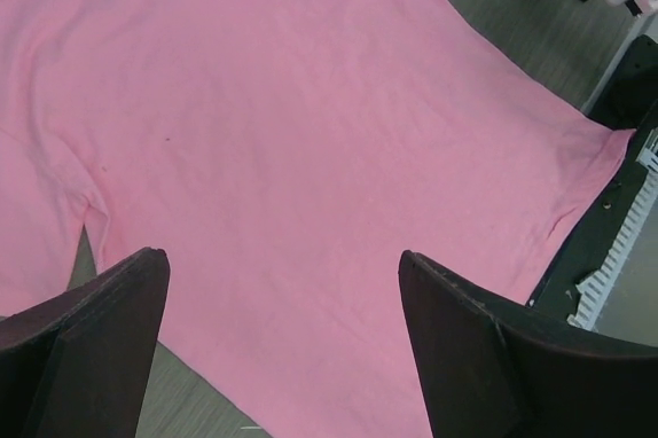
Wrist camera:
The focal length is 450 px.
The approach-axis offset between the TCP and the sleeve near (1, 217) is 0.145 meters.
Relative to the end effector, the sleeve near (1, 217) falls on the left.
